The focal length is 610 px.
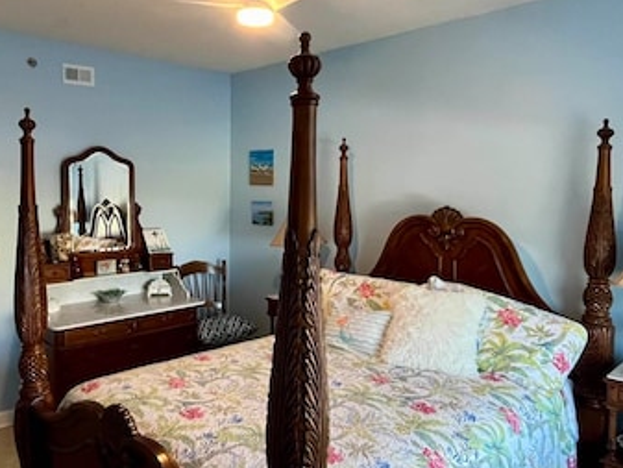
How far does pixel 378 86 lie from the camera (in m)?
4.01

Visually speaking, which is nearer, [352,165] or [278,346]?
[278,346]

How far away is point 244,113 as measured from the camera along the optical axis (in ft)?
16.3

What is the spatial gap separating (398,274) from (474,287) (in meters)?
0.48

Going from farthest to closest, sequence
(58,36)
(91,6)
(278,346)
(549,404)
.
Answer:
1. (58,36)
2. (91,6)
3. (549,404)
4. (278,346)

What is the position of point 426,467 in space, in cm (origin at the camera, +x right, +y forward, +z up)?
(36, 191, -74)

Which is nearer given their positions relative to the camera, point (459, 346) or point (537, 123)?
point (459, 346)

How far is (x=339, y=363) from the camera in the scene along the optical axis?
289cm

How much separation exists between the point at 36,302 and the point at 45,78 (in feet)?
6.80

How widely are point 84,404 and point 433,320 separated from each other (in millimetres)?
1653

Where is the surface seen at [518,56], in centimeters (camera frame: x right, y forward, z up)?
(107, 339, 92)

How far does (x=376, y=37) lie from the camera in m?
3.96

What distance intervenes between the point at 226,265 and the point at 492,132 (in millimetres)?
2465

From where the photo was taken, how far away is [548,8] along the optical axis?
3290 mm

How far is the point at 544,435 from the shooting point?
98.4 inches

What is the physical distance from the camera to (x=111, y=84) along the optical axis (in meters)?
4.28

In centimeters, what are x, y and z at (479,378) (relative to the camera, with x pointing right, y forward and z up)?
(74, 272, -64)

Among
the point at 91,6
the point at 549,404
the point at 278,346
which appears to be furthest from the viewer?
the point at 91,6

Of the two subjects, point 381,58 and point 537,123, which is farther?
point 381,58

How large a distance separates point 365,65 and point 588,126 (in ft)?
4.84

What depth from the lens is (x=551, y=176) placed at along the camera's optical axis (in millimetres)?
3288

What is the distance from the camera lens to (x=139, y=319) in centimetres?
391

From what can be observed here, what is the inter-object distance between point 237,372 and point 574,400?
157 centimetres
